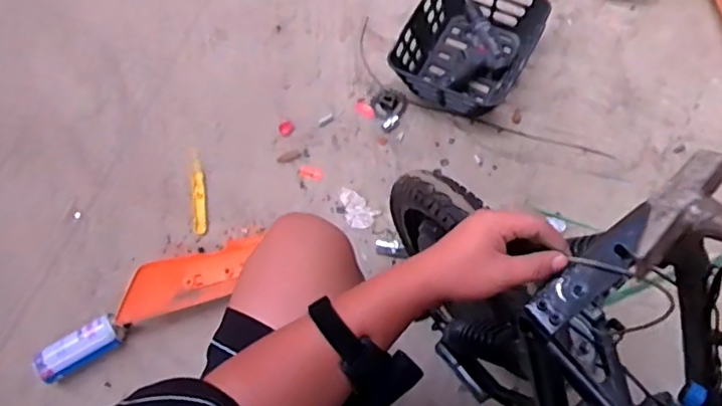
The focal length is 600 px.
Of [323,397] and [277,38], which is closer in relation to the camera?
[323,397]

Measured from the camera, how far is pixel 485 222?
1.775 feet

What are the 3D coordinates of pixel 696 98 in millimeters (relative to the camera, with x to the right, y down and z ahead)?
(765, -237, 1360)

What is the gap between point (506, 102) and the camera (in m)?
1.354

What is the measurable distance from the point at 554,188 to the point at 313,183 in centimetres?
51.6

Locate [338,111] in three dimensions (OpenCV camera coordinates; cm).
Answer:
(-5.3, -21.4, 138.4)

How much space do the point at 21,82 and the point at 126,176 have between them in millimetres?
360

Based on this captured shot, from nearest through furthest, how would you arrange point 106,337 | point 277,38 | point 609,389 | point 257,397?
1. point 257,397
2. point 609,389
3. point 106,337
4. point 277,38

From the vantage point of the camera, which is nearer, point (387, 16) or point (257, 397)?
point (257, 397)

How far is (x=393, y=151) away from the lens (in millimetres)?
1325

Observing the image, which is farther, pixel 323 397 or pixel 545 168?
pixel 545 168

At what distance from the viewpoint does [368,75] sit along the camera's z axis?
1.428 meters

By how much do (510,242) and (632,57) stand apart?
1084 millimetres

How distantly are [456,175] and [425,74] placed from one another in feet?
0.943

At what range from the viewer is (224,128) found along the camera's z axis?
1371 mm

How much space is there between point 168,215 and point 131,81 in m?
0.362

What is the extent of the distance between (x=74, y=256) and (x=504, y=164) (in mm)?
936

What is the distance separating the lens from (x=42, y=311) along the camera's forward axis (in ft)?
3.869

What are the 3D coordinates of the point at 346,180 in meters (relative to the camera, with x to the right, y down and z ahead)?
(-0.032, -0.049, 1.304)

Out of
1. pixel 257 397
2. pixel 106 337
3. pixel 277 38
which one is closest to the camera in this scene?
pixel 257 397

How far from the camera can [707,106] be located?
1353mm

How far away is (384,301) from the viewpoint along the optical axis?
1.717 feet

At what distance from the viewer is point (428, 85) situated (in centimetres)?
137.0
